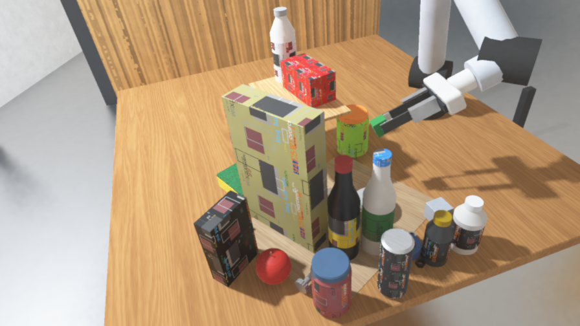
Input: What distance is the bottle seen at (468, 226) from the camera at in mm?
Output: around 700 mm
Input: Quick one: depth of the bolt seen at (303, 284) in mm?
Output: around 695 mm
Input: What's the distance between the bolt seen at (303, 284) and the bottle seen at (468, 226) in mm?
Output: around 317 mm
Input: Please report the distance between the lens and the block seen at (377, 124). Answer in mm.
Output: around 811 mm
